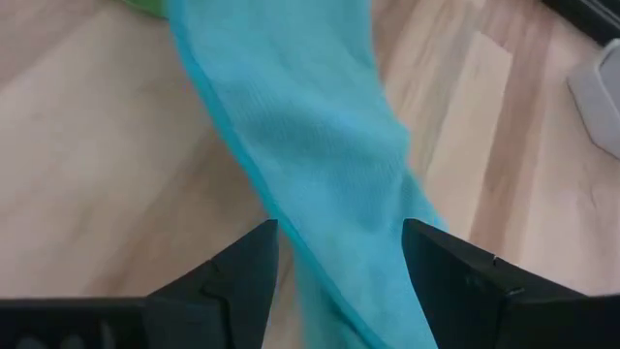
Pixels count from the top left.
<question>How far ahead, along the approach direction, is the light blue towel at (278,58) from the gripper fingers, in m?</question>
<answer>Approximately 0.092 m.</answer>
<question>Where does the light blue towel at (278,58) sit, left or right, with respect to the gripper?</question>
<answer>Going by the photo, left.</answer>
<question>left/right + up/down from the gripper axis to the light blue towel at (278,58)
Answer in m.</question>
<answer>Move the gripper 0.029 m to the left and 0.055 m up.</answer>
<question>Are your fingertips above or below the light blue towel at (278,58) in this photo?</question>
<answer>In the photo, the fingertips are below the light blue towel at (278,58).</answer>
